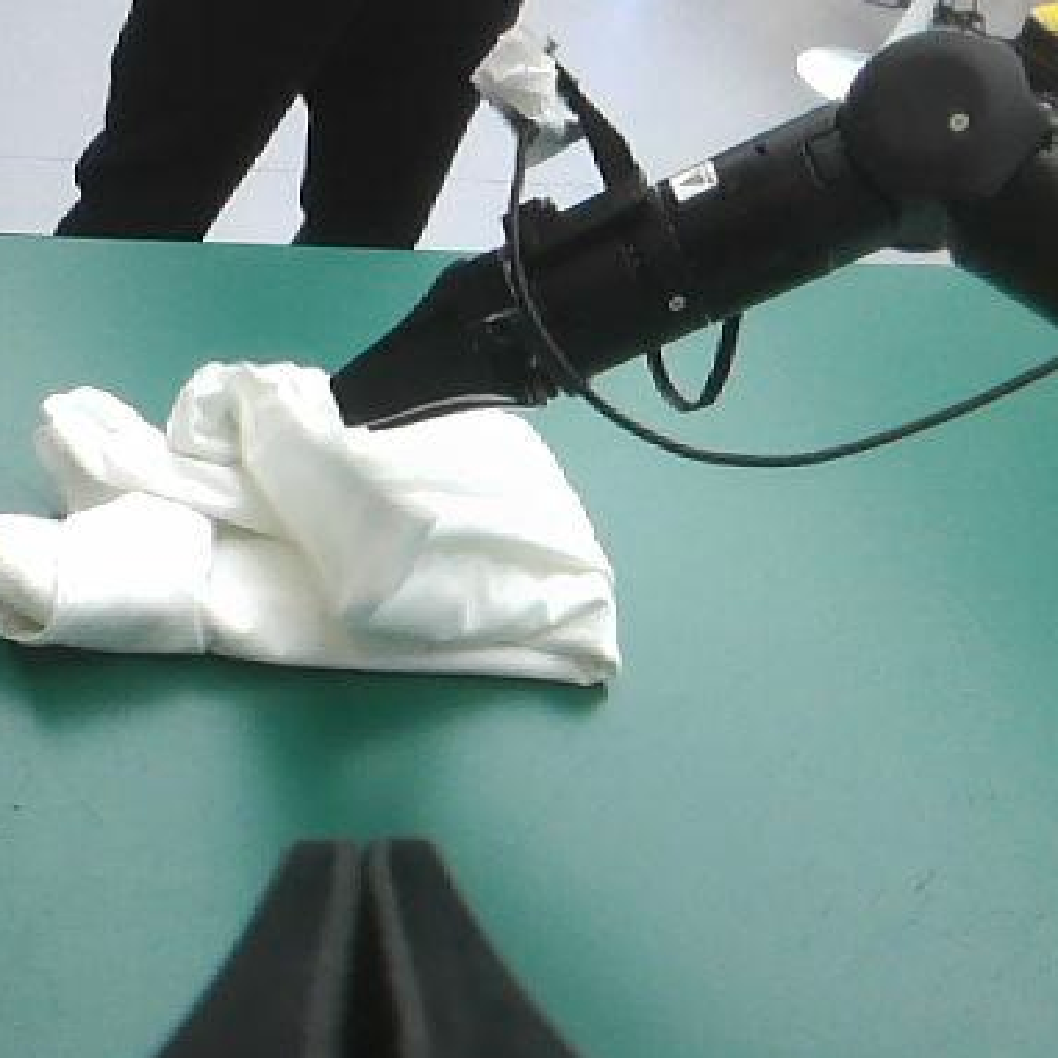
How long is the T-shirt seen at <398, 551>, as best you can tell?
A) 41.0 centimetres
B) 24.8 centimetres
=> B
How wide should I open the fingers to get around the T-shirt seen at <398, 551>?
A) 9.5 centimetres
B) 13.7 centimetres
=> B
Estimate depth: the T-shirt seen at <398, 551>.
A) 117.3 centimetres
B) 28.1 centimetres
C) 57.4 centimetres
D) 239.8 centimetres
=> C
